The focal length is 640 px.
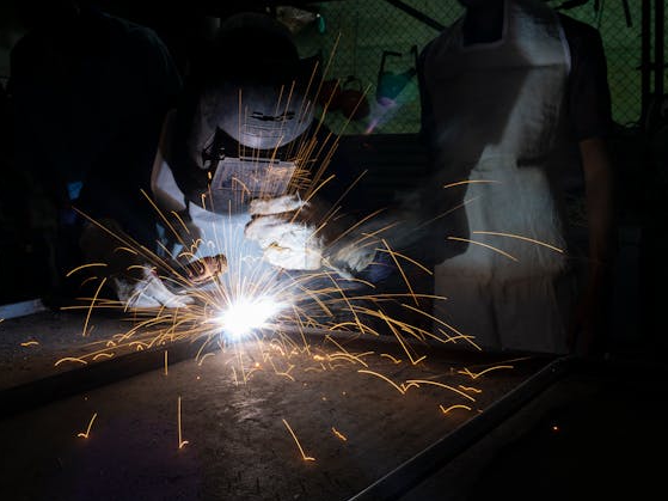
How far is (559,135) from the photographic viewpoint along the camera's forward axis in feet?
8.18

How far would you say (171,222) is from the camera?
294 centimetres

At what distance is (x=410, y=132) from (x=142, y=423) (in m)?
7.58

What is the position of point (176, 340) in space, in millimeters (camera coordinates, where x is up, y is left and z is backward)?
(-263, 463, -1863)

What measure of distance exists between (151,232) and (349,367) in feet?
4.94

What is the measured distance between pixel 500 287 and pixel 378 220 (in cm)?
57

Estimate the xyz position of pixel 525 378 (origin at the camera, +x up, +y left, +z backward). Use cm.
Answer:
(-32, -47, -162)

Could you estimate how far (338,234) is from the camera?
8.69 feet

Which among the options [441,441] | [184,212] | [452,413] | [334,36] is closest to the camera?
[441,441]

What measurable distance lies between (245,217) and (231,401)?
1.55 metres

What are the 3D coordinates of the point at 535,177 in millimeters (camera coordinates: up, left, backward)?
(278, -769, -2515)

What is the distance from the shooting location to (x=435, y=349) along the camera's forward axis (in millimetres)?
1828

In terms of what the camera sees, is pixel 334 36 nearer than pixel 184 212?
No

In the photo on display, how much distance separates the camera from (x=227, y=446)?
1.16 metres

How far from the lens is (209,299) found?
7.64 feet

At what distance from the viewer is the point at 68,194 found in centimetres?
328

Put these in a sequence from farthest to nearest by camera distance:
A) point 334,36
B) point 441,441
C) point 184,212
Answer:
point 334,36
point 184,212
point 441,441

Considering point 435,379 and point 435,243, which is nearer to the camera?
point 435,379

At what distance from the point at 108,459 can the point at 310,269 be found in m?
1.51

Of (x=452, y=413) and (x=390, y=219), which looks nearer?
(x=452, y=413)

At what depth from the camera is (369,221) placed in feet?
9.03

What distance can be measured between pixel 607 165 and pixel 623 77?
7.53 meters

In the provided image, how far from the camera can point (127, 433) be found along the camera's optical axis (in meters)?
1.22
